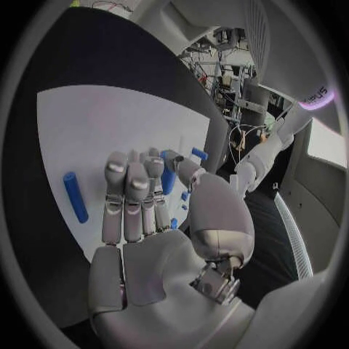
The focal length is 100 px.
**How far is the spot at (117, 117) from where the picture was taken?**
I'd say 0.095m.

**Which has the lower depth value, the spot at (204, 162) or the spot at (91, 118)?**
I'd say the spot at (91, 118).

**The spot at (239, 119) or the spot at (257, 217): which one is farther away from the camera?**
Probably the spot at (257, 217).

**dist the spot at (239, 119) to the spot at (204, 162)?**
1.101m

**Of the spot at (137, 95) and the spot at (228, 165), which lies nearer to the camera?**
Closer: the spot at (137, 95)

